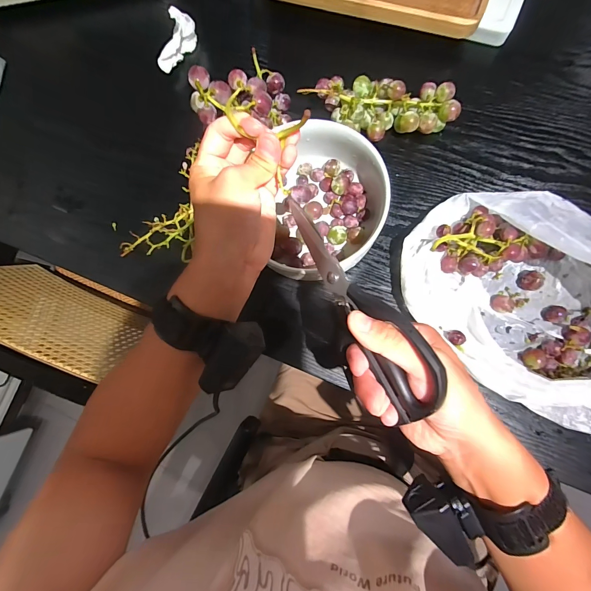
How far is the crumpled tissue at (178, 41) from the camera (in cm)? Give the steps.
Edge pixels: (180, 10), (167, 73)
Actual span: about 9.2 cm
Apparent span = sqrt((180 - 167)^2 + (73 - 10)^2) = 64 px
Focal length: about 320 px
Depth = focal length * actual span / apparent span = 320 * 9.2 / 64 = 46.0 cm
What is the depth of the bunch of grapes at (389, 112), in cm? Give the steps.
Edge pixels: (297, 91), (460, 104)
Actual span: about 21.0 cm
Apparent span = sqrt((460 - 297)^2 + (104 - 91)^2) = 164 px
Depth = focal length * actual span / apparent span = 320 * 21.0 / 164 = 41.0 cm
